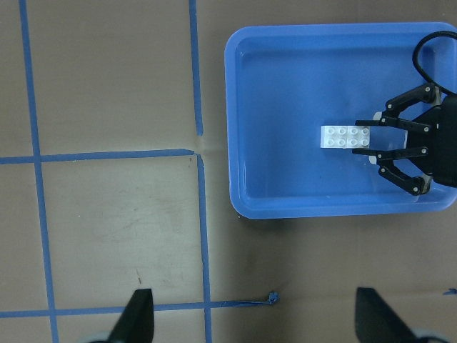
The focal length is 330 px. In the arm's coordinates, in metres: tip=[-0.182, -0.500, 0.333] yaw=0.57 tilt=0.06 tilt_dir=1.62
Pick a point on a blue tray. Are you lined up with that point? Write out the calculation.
Blue tray: at (297, 78)
Spot straight below the gripper: (234, 200)
Offset right in the image ≈ 0.096 m
Offset up in the image ≈ 0.174 m
Image right, in the arm's axes = (cos(yaw), sin(yaw)) = (cos(0.57), sin(0.57)) = (0.842, 0.540)
Image up, in the arm's axes = (-sin(yaw), cos(yaw)) = (-0.540, 0.842)
Move = offset right × image right + offset up × image up = 0.096 × (0.842, 0.540) + 0.174 × (-0.540, 0.842) = (-0.013, 0.198) m
New position = tip + move = (-0.182, -0.500) + (-0.013, 0.198) = (-0.195, -0.302) m
Distance to move = √((-0.013)² + 0.198²) = 0.198 m
Lined up (within 0.02 m)? 0.198 ≥ 0.02, so no
